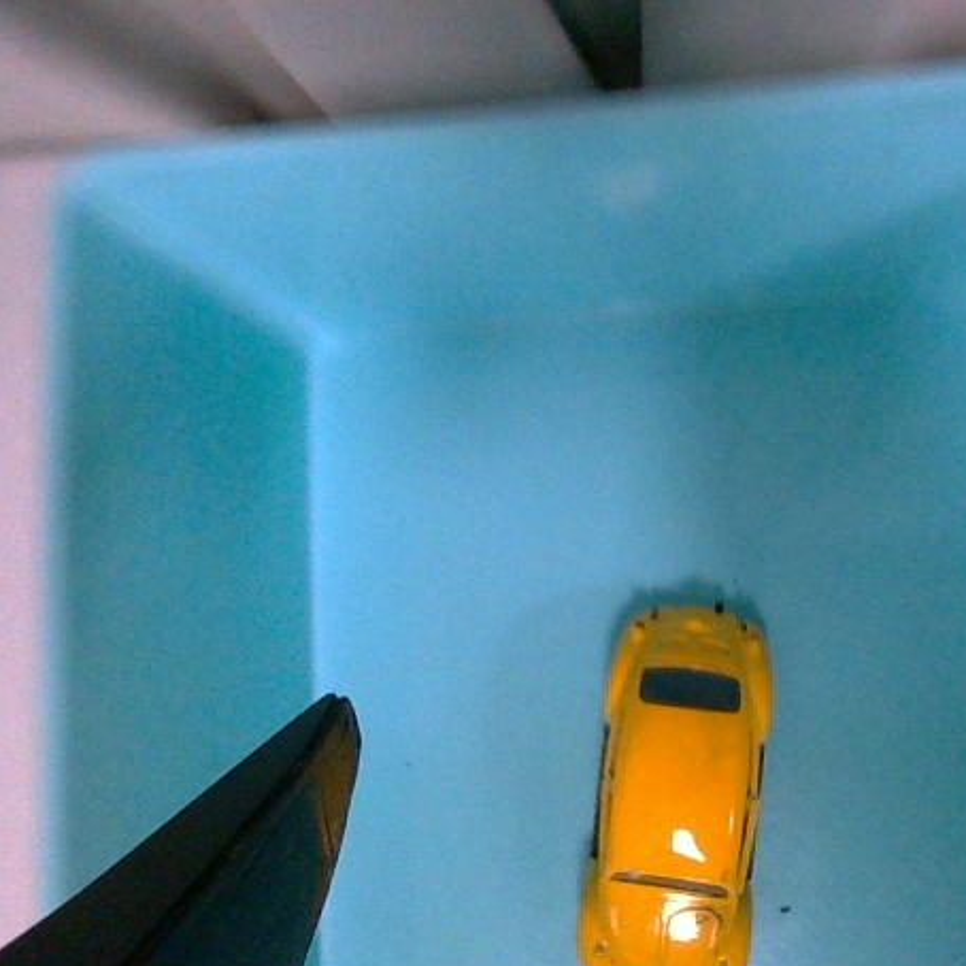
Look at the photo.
- distance from fingertips to the turquoise bin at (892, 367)?
A) 191 millimeters
B) 105 millimeters
- A) 191 millimeters
- Would moving the gripper 100 millimeters in its pointing direction leave it still before the toy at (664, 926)?
A) Yes
B) No
- B) No
- wrist cam says up or down from the gripper axis for the toy?
A) up
B) down
- B) down
